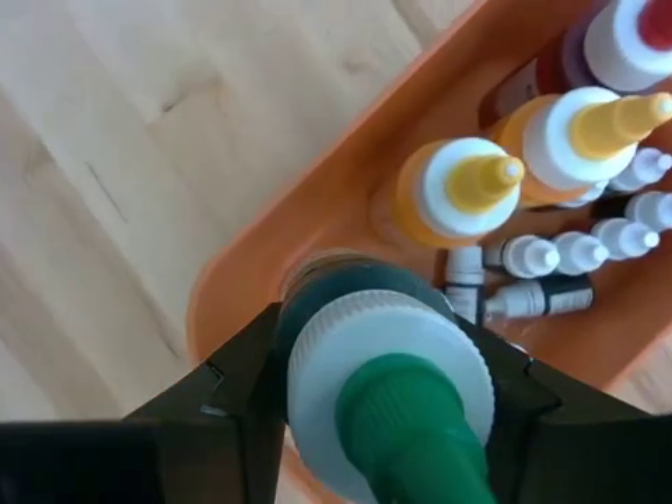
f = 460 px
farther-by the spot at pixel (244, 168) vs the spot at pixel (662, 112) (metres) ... 0.114
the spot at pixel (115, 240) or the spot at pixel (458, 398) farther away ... spot at pixel (115, 240)
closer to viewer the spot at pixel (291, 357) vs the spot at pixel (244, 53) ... spot at pixel (291, 357)
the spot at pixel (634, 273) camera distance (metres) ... 0.212
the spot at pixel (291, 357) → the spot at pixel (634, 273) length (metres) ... 0.201
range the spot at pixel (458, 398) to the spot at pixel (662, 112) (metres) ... 0.087
